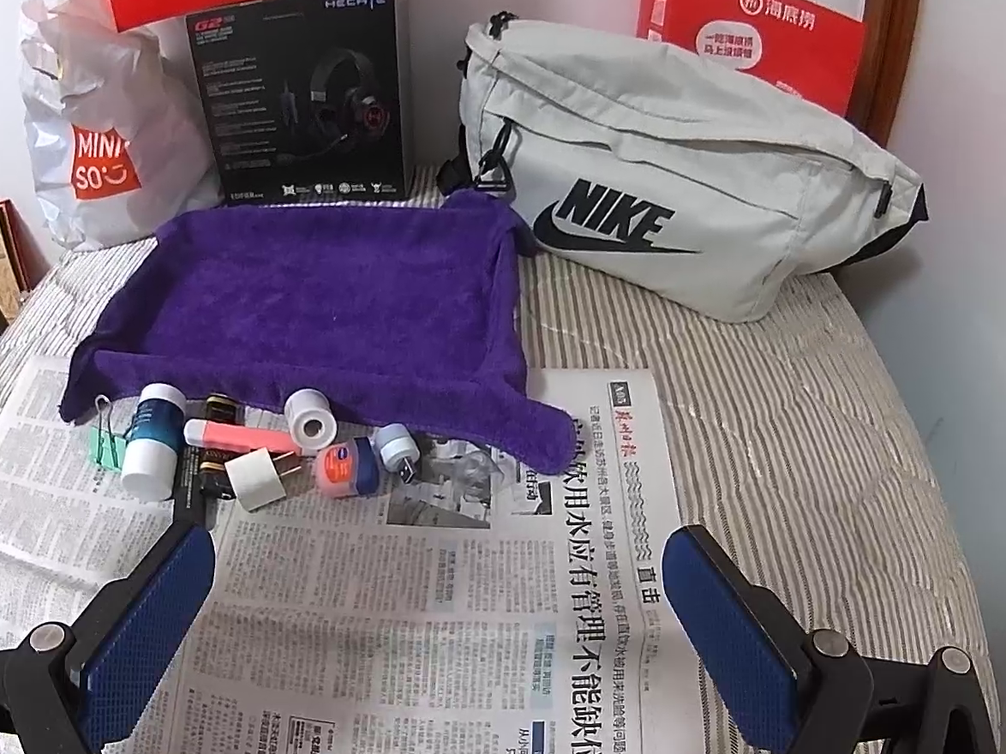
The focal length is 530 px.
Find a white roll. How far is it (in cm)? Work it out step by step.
Position in the image: (311, 424)
Opposite edges: (297, 390), (322, 448)
Span in the image = √((322 - 297)² + (448 - 390)²) = 63 px
Physical span ≈ 4.0 cm
Depth = focal length × physical span / span in the image = 530 × 4.0 / 63 = 33.7 cm
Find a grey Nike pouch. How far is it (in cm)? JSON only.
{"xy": [654, 164], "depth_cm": 36.2}
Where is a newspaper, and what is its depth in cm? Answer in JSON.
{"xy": [430, 691], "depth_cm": 22.8}
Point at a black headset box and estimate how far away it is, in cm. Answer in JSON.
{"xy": [302, 75], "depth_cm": 44.0}
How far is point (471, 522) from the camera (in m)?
0.298
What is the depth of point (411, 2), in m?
0.458
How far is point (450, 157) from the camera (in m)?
0.596
